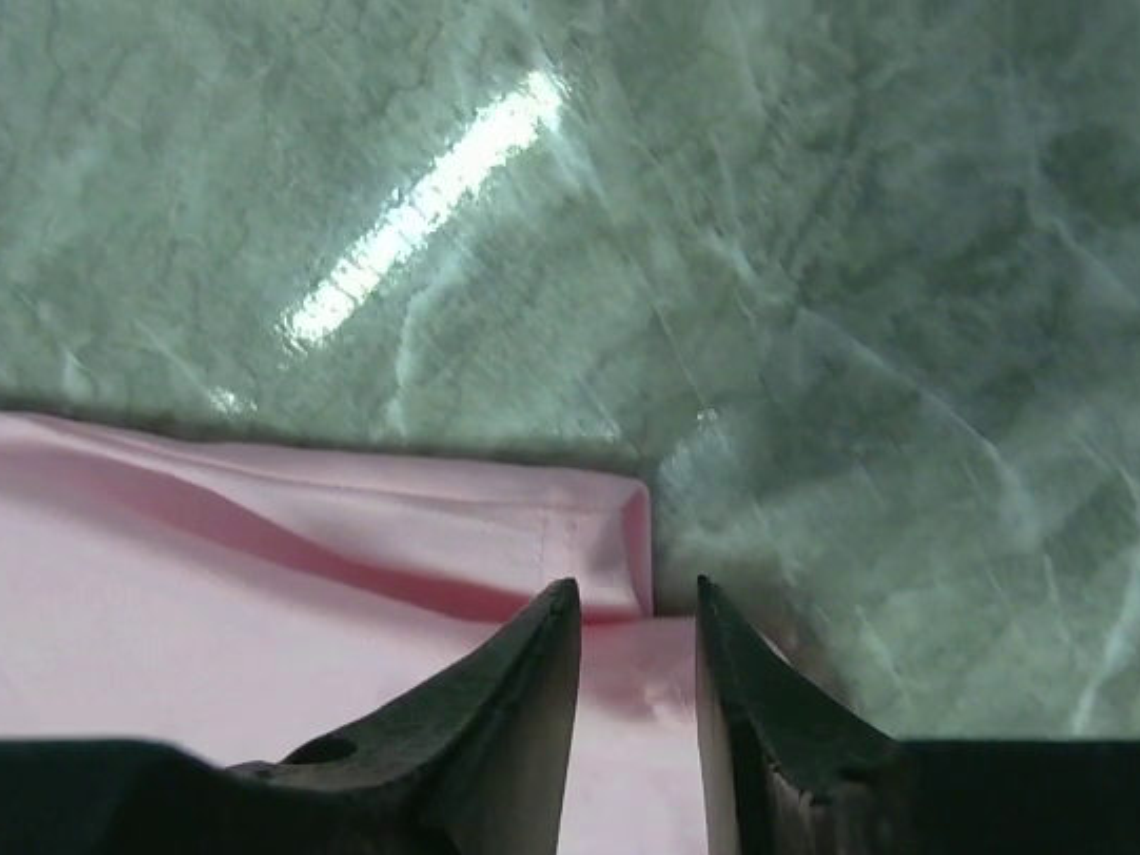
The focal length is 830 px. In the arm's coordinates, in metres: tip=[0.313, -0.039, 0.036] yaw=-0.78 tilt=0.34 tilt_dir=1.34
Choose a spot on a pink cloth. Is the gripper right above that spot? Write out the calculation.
Pink cloth: pixel (222, 599)
Where the gripper would land: (660, 525)
Offset right in the image ≈ -0.107 m
Offset up in the image ≈ -0.031 m
Image right, in the arm's axes = (cos(yaw), sin(yaw)) = (cos(-0.78), sin(-0.78)) = (0.711, -0.703)
Image up, in the arm's axes = (-sin(yaw), cos(yaw)) = (0.703, 0.711)
Move = offset right · image right + offset up · image up = -0.107 · (0.711, -0.703) + (-0.031) · (0.703, 0.711) = (-0.098, 0.053) m
New position = tip + move = (0.313, -0.039) + (-0.098, 0.053) = (0.215, 0.014) m
Distance to move = √((-0.098)² + 0.053²) = 0.111 m
Lined up (within 0.02 m)? 0.111 ≥ 0.02, so no
